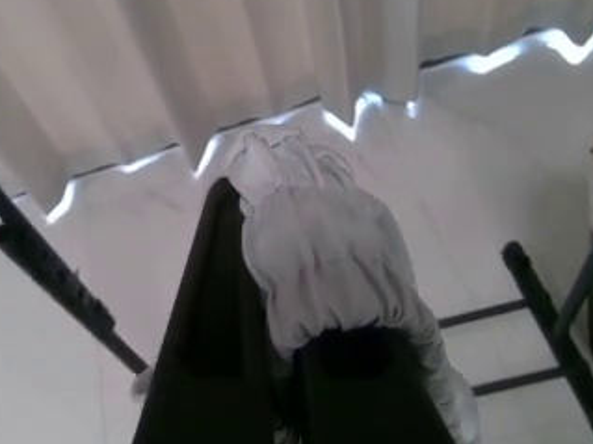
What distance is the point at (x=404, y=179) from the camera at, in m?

1.463

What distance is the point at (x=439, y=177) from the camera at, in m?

1.454

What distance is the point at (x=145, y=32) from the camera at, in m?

1.224

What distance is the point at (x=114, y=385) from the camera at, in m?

1.269

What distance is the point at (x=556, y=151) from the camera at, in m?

1.451

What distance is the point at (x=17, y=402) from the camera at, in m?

1.266

